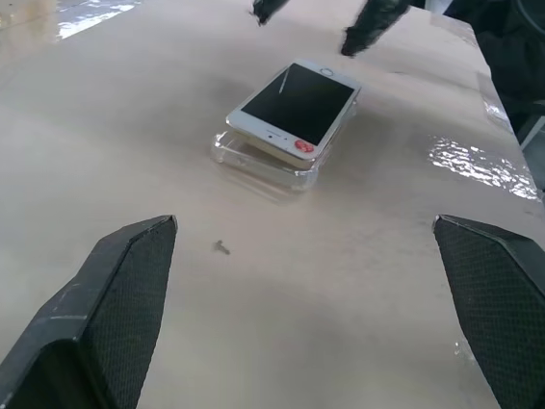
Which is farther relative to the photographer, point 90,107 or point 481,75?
point 481,75

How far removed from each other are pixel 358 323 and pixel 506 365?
0.244 feet

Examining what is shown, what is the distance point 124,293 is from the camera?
0.07 meters

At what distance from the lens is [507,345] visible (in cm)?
6.9

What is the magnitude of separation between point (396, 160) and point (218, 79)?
0.13 m

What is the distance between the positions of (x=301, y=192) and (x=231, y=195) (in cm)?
3.7

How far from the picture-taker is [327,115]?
232 millimetres

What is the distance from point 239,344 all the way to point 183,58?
219 millimetres

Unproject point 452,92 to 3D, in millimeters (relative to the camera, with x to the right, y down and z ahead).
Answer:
(164, -102, 346)

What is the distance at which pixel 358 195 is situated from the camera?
0.20 meters

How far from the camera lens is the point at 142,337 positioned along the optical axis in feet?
0.24

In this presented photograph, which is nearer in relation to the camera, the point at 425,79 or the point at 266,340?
the point at 266,340

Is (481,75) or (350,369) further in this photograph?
(481,75)

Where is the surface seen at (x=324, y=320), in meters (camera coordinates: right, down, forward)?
(0.019, 0.043, 0.140)

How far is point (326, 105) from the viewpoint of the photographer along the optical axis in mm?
239

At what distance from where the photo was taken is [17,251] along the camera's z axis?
13.3 cm

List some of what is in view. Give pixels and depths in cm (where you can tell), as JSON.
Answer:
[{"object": "clear plastic phone case", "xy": [257, 160]}, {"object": "white smartphone", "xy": [296, 102], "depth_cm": 23.4}]

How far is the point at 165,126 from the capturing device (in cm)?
20.8
